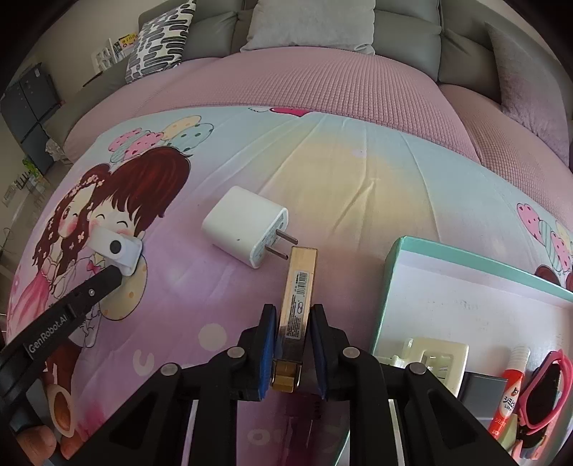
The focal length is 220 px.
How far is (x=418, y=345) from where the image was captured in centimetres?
9.1

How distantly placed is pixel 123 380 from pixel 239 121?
0.942ft

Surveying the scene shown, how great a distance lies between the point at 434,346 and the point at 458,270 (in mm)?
60

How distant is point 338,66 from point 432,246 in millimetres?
443

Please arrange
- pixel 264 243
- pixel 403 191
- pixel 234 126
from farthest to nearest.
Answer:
1. pixel 234 126
2. pixel 403 191
3. pixel 264 243

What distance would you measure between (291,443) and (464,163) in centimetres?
30.8

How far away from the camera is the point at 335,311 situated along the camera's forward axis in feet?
0.418

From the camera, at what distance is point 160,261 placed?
150mm

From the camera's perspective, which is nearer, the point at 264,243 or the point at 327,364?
the point at 327,364

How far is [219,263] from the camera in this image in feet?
0.478

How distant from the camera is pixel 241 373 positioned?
70 millimetres

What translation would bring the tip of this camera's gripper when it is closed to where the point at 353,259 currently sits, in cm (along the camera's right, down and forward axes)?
(4.0, -3.2, 1.1)

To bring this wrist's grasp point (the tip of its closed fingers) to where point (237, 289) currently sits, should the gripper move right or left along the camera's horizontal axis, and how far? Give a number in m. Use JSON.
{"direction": "left", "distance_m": 0.035}

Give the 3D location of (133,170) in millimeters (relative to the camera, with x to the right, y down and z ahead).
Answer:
(-187, -99, 200)

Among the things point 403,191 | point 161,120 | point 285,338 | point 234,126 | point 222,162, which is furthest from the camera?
point 161,120

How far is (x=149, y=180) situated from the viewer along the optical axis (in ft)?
0.618

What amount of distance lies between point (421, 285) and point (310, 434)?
0.116m

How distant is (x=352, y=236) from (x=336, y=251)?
0.017 meters

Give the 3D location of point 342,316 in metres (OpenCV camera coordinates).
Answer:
(0.031, 0.038, 0.126)

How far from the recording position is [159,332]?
12.7 centimetres

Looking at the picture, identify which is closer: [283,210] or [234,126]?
[283,210]

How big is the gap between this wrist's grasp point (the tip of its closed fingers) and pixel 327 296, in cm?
2.4

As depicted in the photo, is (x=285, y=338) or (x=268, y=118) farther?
(x=268, y=118)

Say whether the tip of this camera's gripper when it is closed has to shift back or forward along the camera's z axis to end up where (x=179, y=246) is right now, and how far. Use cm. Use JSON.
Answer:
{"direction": "forward", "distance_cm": 2.4}

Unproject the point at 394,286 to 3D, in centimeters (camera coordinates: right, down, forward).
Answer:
(6.5, 2.1, 12.7)

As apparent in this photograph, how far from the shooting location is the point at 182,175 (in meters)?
0.186

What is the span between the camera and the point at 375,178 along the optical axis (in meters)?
0.168
